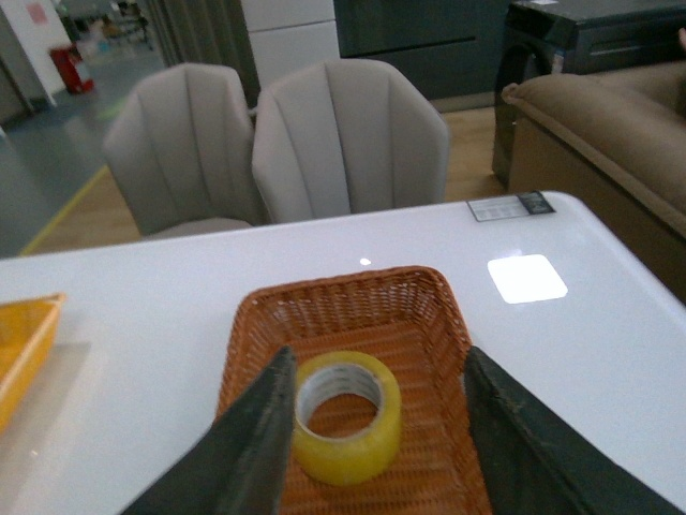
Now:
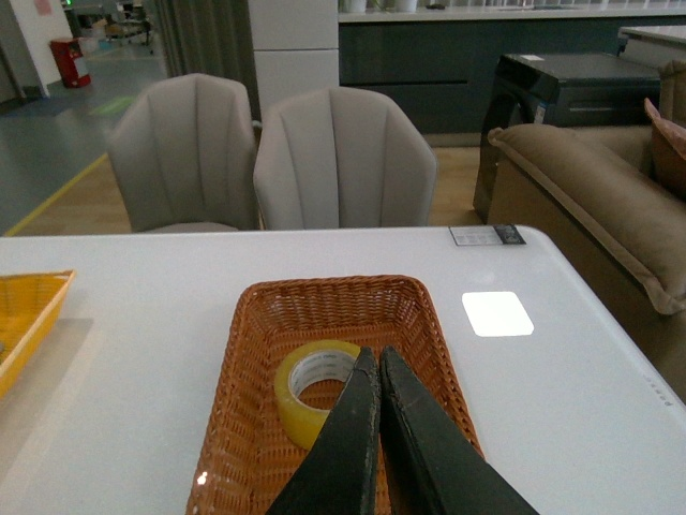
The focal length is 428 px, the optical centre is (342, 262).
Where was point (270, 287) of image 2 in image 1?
[271, 292]
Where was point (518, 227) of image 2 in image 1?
[544, 194]
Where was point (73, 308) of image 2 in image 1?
[69, 332]
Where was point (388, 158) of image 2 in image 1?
[394, 131]
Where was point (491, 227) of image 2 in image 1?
[514, 197]
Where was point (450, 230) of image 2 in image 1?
[469, 204]
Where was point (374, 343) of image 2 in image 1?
[391, 346]
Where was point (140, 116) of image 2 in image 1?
[134, 116]
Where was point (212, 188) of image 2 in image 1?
[216, 182]
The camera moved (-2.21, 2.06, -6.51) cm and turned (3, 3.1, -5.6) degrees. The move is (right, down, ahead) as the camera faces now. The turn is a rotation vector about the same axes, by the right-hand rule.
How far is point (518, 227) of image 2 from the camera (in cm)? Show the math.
In image 1: (544, 194)
Lens distortion: small
Without the rotation = (544, 194) rotated by (-3, -3.1, 5.6) degrees = (520, 236)
Parallax in y = 236 − 227 = 9 px, too small to triangulate
Depth by eye ≈ 85.9 cm
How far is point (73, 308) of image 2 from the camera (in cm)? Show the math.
In image 1: (69, 332)
Lens distortion: small
Without the rotation = (69, 332) rotated by (-3, -3.1, 5.6) degrees = (26, 329)
Parallax in x = 26 − 73 = -47 px
Pixels from centre = 26 − 342 = -316 px
Depth = (focal length × move right − pixels from centre × move ahead) ÷ parallax = (428 × (-2.21) − (-316) × (-6.51)) ÷ (-47) = (-945.88 − 2057.16) ÷ (-47) = -3003.04 ÷ (-47) = 63.9 cm
